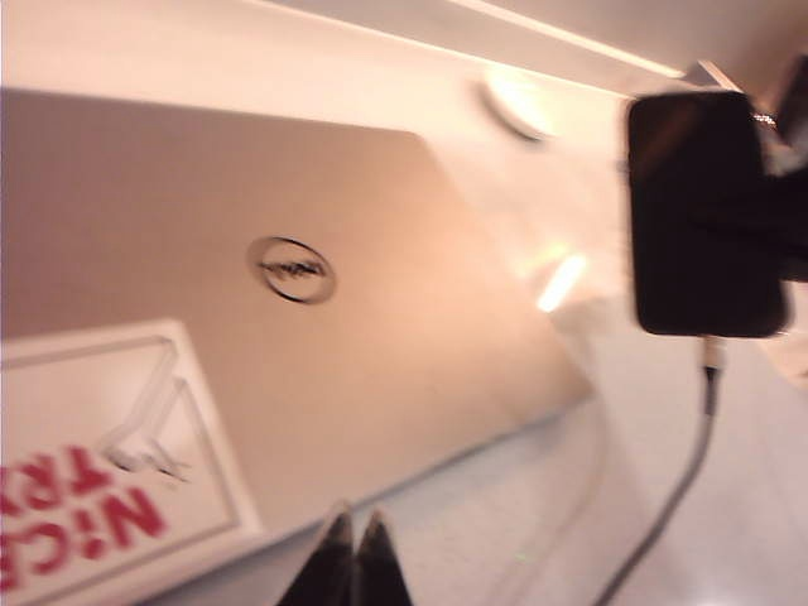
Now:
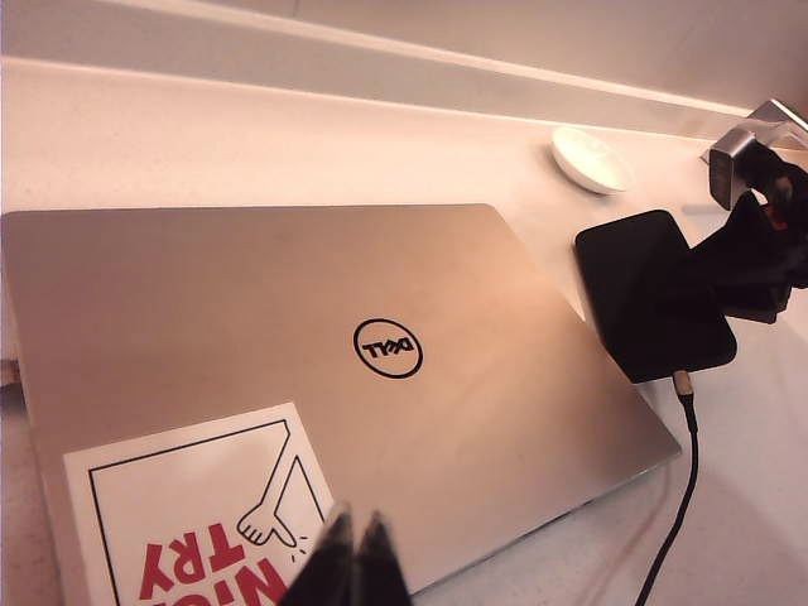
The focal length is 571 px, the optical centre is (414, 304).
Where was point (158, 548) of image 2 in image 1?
[6, 471]
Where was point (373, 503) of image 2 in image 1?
[267, 433]
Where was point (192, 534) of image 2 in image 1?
[49, 457]
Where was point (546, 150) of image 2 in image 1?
[477, 88]
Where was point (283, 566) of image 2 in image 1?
[159, 495]
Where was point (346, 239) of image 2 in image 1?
[255, 151]
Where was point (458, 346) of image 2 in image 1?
[374, 274]
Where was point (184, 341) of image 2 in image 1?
[49, 244]
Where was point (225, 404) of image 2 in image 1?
[96, 317]
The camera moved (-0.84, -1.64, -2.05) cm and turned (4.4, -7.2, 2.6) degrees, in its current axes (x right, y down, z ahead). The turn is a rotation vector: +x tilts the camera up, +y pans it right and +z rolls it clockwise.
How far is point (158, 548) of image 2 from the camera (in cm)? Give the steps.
Same point in image 1: (6, 471)
Lens distortion: small
Corrected for the turn = (6, 471) rotated by (-4.4, 7.2, -2.6) degrees = (106, 521)
Shift in x = 106 - 158 = -52 px
Pixels from centre = 106 - 414 = -308 px
Depth = (focal length * move right - pixels from centre * move ahead) / shift = (571 * (-0.84) - (-308) * (-2.05)) / (-52) = (-479.64 - 631.4) / (-52) = -1111.04 / (-52) = 21.4 cm
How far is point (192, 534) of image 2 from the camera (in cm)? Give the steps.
Same point in image 1: (49, 457)
Lens distortion: small
Corrected for the turn = (49, 457) rotated by (-4.4, 7.2, -2.6) degrees = (144, 507)
Shift in x = 144 - 192 = -48 px
Pixels from centre = 144 - 414 = -270 px
Depth = (focal length * move right - pixels from centre * move ahead) / shift = (571 * (-0.84) - (-270) * (-2.05)) / (-48) = (-479.64 - 553.5) / (-48) = -1033.14 / (-48) = 21.5 cm
